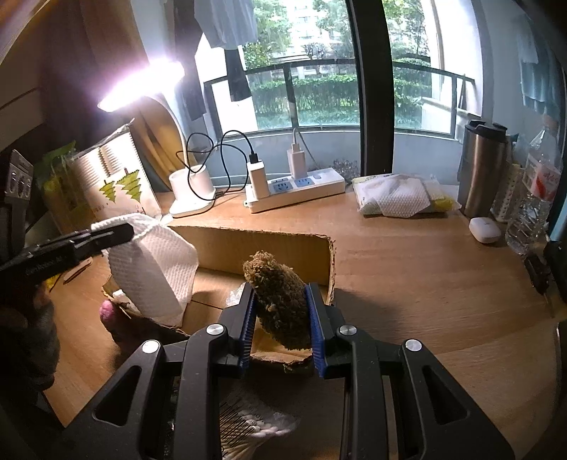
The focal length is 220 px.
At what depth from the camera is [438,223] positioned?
292mm

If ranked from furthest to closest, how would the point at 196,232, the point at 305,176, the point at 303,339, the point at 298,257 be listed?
the point at 305,176 → the point at 196,232 → the point at 298,257 → the point at 303,339

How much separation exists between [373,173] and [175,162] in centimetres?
47.4

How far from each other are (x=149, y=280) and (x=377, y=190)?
0.355 m

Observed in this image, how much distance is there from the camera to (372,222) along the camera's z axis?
325 millimetres

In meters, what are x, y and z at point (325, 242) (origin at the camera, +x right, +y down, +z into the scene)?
(0.046, 0.012, 0.217)

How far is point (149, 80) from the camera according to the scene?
226mm

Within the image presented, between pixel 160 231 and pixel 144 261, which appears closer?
pixel 144 261

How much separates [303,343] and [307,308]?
0.84 inches

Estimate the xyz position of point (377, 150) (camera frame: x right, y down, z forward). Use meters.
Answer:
(0.222, -0.183, 0.439)

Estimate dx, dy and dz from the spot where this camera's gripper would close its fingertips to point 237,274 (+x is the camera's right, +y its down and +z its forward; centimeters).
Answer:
(-5.7, 2.1, 15.2)

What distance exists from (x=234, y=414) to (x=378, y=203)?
334 mm

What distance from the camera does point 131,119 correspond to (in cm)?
36.7

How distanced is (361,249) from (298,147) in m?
0.232

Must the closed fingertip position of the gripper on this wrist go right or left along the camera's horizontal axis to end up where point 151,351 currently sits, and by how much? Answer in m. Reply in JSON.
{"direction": "left", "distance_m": 0.046}

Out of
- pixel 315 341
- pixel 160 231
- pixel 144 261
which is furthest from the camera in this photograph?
pixel 160 231

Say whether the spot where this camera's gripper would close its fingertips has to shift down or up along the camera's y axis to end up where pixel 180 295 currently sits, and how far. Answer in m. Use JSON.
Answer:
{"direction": "down", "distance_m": 0.032}

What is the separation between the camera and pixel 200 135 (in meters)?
0.445

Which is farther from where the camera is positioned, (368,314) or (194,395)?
(368,314)

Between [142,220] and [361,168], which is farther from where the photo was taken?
[361,168]

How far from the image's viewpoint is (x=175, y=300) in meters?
0.196

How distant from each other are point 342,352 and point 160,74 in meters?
0.375

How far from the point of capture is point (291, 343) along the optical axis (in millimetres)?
107

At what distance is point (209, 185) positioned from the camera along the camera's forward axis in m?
0.457

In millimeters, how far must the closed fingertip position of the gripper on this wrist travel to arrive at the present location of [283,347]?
99

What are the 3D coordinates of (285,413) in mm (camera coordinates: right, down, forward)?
(5, 160, 142)

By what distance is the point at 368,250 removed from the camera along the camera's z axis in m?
0.281
